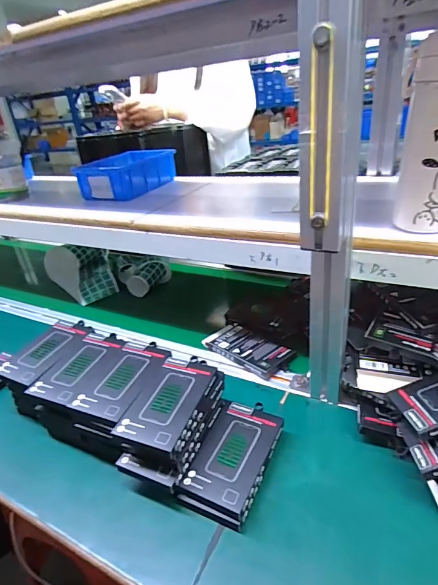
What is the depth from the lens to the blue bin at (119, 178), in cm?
79.3
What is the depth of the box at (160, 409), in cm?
46.4
